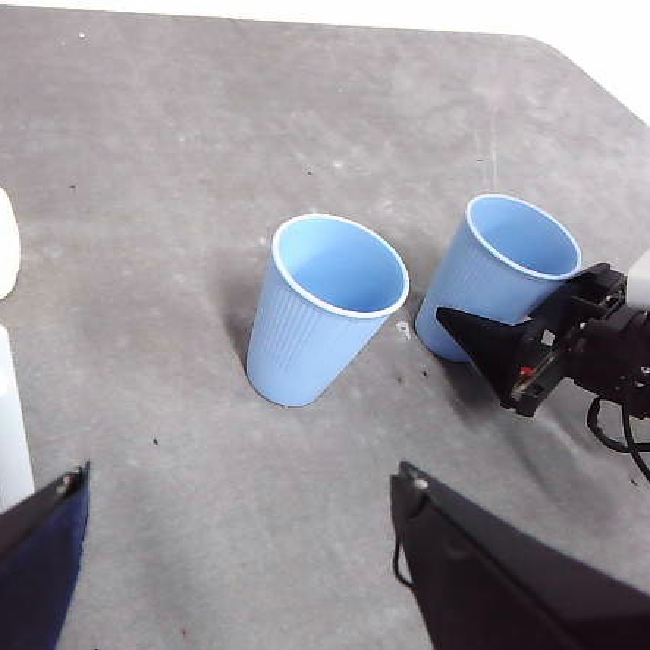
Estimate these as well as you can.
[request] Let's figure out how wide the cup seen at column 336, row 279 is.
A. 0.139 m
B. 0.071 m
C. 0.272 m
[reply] B
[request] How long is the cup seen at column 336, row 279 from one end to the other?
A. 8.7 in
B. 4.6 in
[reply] B
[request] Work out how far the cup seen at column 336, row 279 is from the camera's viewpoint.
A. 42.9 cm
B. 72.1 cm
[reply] A
